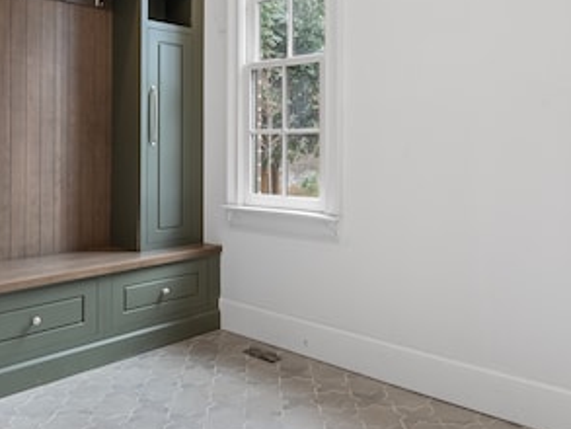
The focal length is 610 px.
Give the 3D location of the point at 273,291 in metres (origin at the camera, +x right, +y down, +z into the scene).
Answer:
(-0.07, 0.45, 3.71)

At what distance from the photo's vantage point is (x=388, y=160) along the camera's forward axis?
3057 millimetres

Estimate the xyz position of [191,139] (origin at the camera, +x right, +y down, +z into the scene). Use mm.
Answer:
(-603, -491, 3923)

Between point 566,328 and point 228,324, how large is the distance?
2.09 meters

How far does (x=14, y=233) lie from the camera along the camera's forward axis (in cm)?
342

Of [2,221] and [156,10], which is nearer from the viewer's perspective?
[2,221]

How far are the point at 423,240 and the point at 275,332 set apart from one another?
1.17m

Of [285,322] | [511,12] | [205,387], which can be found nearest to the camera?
[511,12]

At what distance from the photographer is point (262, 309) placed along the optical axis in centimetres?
378

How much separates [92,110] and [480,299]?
245 centimetres

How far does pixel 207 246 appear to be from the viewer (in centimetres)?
393

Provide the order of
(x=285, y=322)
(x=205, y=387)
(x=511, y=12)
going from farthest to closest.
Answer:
(x=285, y=322) → (x=205, y=387) → (x=511, y=12)

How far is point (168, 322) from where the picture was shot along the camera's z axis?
12.2ft

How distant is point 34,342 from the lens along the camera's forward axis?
3.07 meters

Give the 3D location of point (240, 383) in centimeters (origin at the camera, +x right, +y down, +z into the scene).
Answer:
(-22, 82, 312)

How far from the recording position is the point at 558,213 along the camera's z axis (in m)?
2.52

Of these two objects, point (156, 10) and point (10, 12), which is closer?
point (10, 12)

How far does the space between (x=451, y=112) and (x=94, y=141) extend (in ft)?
7.04

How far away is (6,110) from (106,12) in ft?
2.87

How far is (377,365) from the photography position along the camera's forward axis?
3.20 meters

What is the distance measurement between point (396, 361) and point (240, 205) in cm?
134

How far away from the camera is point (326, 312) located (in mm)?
3438

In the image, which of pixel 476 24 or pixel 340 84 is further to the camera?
pixel 340 84
